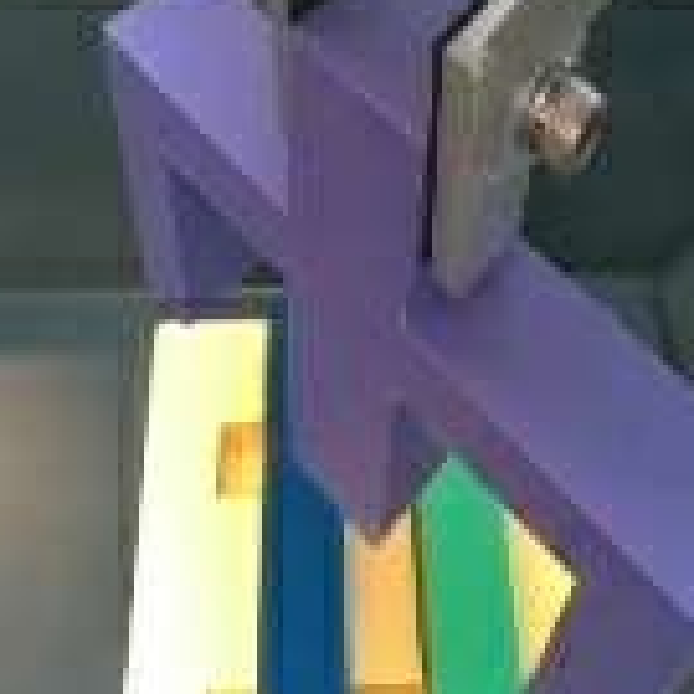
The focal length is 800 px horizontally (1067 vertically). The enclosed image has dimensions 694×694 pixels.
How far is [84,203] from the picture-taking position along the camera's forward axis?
0.475 metres

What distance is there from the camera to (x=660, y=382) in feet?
0.482

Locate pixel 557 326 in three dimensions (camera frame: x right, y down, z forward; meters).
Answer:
(0.040, -0.003, 0.152)

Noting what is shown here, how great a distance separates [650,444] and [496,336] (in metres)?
0.031

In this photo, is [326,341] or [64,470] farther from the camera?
[64,470]

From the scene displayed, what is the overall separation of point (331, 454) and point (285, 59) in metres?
0.082

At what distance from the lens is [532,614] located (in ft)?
1.209

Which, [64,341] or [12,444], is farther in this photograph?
[64,341]

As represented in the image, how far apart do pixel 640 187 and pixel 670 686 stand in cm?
38.2

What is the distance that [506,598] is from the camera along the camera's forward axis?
34.3 cm

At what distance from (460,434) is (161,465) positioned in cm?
27.4

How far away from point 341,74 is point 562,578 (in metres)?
0.289

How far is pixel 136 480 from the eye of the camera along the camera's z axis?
45.5 centimetres

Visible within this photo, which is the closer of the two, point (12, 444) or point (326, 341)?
point (326, 341)

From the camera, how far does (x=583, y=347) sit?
5.92 inches

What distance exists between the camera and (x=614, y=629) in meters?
0.145

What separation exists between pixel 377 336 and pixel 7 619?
0.338 meters

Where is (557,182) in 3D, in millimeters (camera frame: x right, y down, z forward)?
(127, -74, 481)

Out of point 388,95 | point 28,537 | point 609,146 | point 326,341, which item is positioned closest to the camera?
point 388,95

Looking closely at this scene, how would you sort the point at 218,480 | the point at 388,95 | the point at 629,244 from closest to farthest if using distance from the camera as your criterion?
the point at 388,95 < the point at 218,480 < the point at 629,244

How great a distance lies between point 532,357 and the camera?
14.9 cm

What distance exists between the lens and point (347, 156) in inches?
5.48

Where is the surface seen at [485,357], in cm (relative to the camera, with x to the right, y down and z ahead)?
(2.6, 0.1, 14.9)
